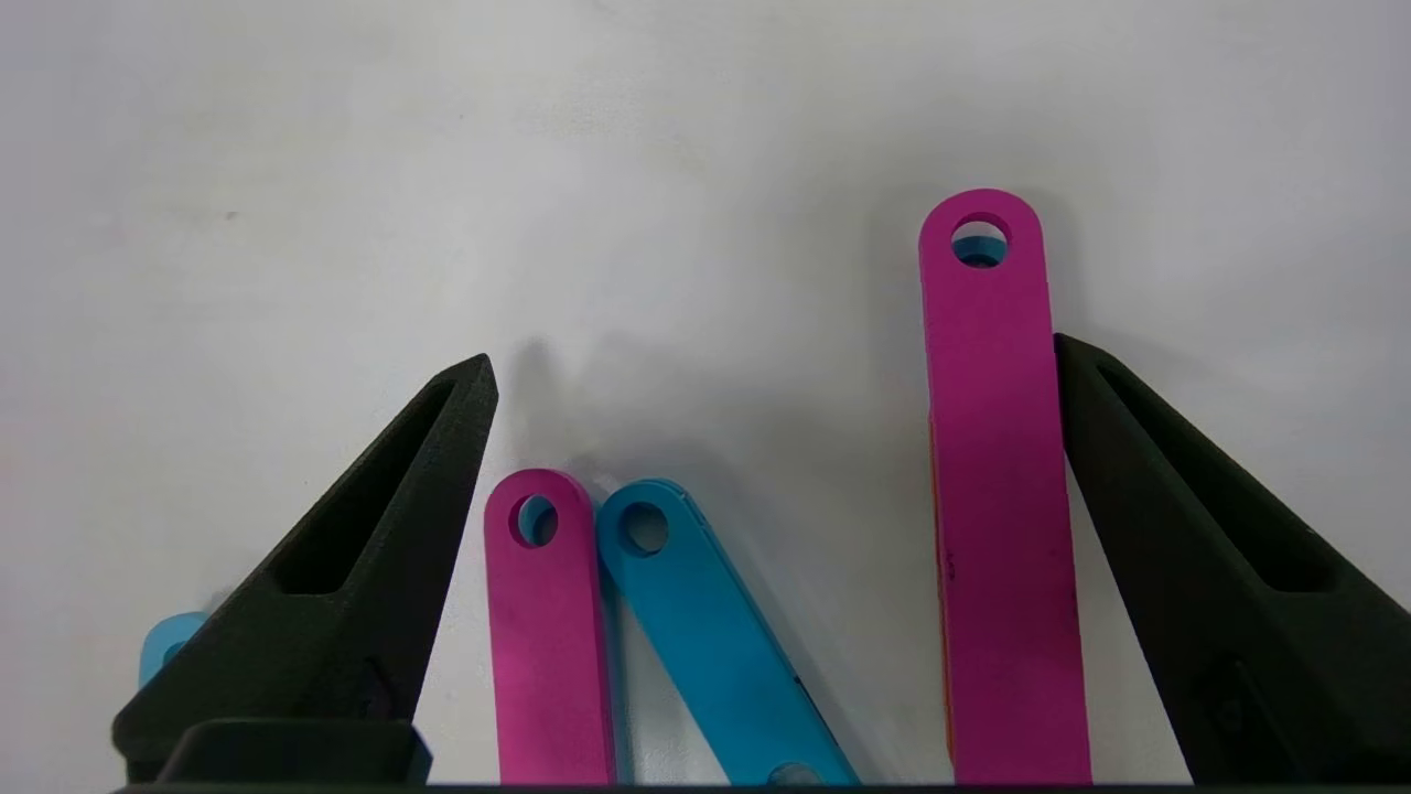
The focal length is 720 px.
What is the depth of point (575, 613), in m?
0.12
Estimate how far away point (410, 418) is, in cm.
10.5
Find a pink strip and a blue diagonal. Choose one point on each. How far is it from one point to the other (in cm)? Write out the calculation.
Pink strip: at (546, 640), depth ≈ 11.7 cm
Blue diagonal: at (706, 640), depth ≈ 11.5 cm
Offset in the image plane ≈ 2.6 cm
Depth offset = 11.7 − 11.5 = 0.2 cm
Straight-line distance = √(offset in the image plane² + depth offset²) = √(2.6² + 0.2²) = 2.6 cm
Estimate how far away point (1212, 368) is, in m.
0.11
